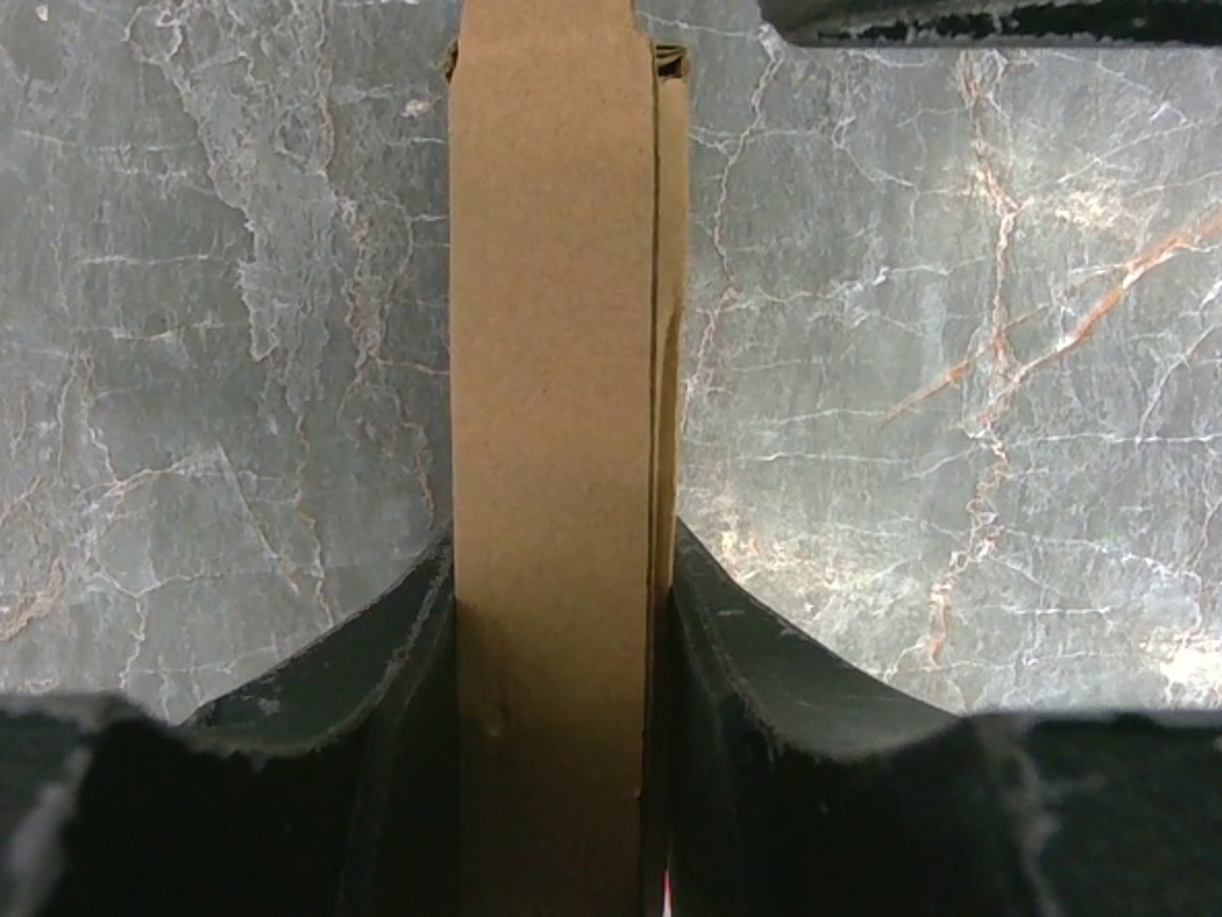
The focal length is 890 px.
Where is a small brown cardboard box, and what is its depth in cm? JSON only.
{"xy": [566, 89], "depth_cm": 9.3}
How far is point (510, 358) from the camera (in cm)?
9.9
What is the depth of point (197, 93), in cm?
17.3
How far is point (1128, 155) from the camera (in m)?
0.174
